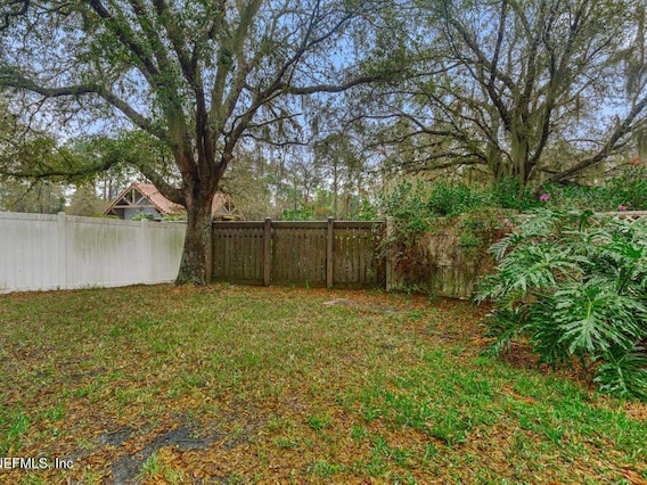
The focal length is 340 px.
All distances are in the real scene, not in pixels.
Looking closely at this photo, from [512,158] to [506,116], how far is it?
0.78m

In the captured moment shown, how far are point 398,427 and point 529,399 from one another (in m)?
0.96

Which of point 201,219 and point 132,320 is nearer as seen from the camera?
point 132,320

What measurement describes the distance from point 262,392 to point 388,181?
22.5 feet

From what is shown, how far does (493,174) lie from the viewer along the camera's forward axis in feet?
22.5

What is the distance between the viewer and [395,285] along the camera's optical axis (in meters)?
5.82

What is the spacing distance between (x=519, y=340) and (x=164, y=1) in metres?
5.74

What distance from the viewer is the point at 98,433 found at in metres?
1.66

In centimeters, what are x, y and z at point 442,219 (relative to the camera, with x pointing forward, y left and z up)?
(523, -181, 36)

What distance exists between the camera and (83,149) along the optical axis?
572 centimetres

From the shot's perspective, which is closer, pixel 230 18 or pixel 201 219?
pixel 230 18

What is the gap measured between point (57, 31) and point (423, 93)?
5.92 metres

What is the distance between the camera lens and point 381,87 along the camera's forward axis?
5.99 metres

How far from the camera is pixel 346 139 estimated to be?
6.83 meters

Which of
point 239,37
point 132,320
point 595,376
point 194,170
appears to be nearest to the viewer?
point 595,376

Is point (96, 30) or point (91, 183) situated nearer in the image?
point (96, 30)

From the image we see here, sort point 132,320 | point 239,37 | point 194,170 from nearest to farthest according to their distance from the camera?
point 132,320
point 239,37
point 194,170

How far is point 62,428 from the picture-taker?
66.0 inches

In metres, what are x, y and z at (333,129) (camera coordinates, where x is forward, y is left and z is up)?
(6.61, -0.18, 2.22)

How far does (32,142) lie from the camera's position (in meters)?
5.56

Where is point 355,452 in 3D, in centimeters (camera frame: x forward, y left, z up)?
(156, -15, -97)

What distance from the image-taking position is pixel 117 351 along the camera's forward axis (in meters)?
2.77

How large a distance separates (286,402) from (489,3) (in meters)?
6.22
